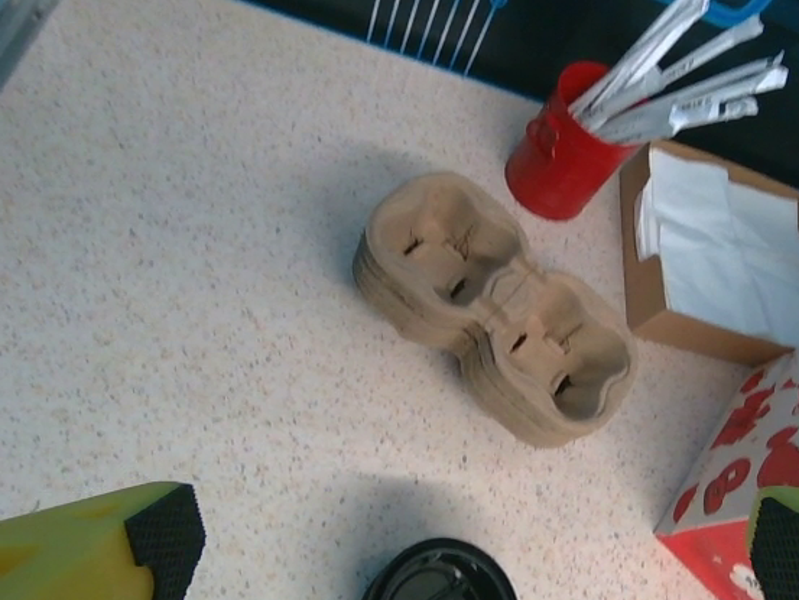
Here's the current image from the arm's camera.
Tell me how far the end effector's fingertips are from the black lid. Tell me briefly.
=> About 28.2 cm.
